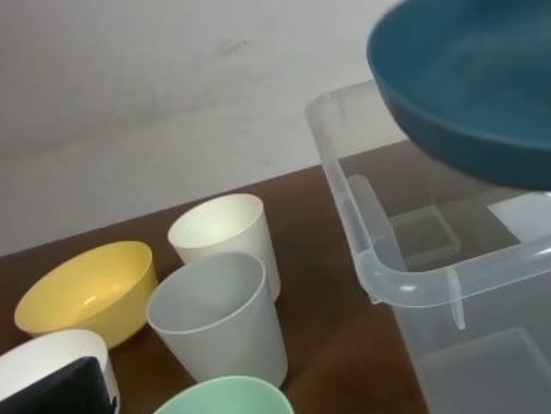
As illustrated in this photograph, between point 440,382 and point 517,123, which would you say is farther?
point 517,123

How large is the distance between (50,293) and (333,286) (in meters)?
0.265

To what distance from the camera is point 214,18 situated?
55.5cm

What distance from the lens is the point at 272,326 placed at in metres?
0.309

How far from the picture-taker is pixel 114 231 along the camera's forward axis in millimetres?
651

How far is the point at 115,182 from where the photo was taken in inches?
25.40

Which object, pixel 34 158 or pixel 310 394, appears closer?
pixel 310 394

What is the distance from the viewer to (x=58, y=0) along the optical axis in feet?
1.819

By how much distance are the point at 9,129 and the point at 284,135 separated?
1.070ft

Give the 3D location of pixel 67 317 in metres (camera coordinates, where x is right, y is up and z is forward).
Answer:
(-0.189, -0.102, 0.471)

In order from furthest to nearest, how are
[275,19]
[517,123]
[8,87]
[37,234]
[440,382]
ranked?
[37,234] → [8,87] → [275,19] → [517,123] → [440,382]

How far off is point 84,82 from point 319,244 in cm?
34.3

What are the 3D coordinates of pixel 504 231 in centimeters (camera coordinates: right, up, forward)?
(19.3, -2.1, 38.1)

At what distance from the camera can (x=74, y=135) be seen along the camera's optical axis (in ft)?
2.031

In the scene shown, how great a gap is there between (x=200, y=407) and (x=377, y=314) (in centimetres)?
16.8

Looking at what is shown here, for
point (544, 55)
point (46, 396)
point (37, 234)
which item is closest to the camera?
point (46, 396)

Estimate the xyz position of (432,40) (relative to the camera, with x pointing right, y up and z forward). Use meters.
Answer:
(0.104, 0.111, 0.308)

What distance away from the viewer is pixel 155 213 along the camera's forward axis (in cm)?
65.5

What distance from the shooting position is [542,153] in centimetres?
17.6

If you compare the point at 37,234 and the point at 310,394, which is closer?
the point at 310,394

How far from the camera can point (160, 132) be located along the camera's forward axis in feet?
2.013

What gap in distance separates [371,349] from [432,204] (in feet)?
0.571

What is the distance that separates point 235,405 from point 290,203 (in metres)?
0.343
